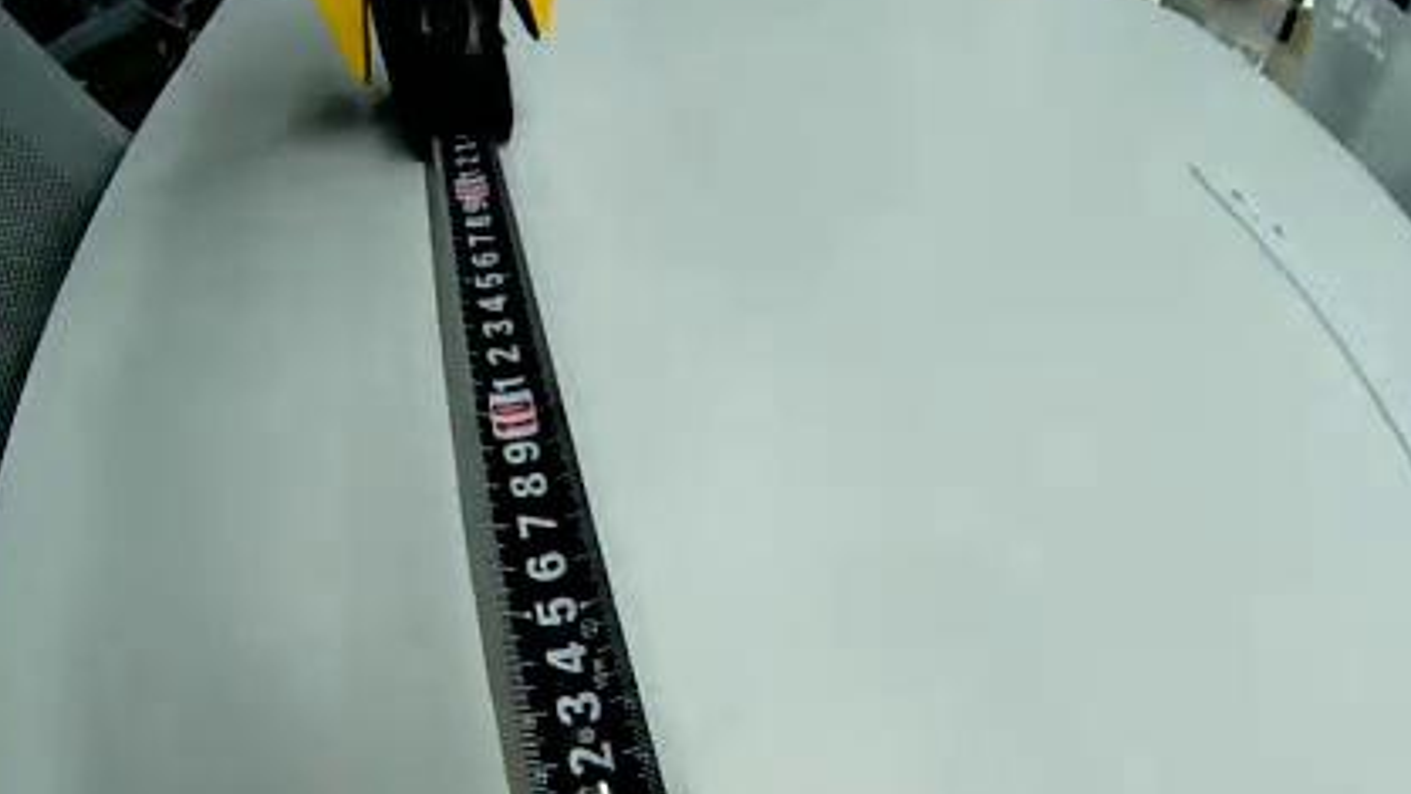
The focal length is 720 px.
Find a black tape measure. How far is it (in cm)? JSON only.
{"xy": [578, 728], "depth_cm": 12.5}
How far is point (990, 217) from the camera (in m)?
0.238
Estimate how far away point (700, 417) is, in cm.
18.2
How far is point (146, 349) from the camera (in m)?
0.196
